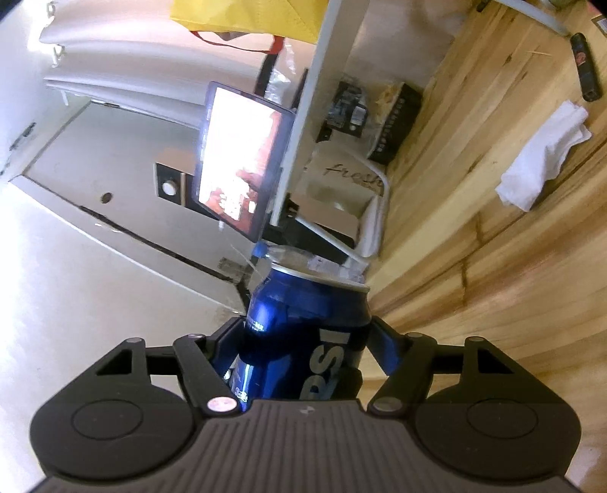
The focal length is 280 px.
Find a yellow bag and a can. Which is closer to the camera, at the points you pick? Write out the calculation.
Yellow bag: at (296, 19), depth ≈ 20.6 cm
Can: at (306, 327), depth ≈ 10.3 cm
Compare the depths: 10.3 < 20.6
Answer: can
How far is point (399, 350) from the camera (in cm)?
9.2
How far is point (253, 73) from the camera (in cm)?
68.6
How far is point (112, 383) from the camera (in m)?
0.055
